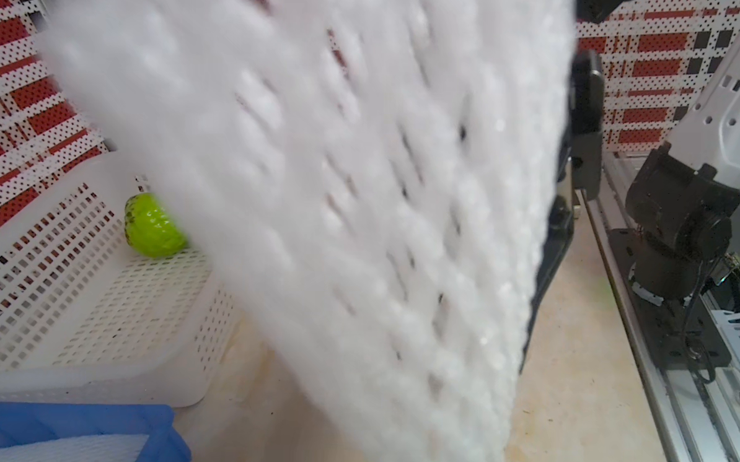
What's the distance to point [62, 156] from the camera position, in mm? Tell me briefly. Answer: Somewhere near 719 millimetres.
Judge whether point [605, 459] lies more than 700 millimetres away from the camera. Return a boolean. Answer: false
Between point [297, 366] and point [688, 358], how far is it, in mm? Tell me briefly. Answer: Close to 425 millimetres.
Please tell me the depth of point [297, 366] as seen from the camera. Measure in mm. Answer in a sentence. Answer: It's 60 millimetres away.
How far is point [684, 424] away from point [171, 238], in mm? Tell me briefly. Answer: Approximately 596 millimetres.
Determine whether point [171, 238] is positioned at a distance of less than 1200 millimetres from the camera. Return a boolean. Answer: true
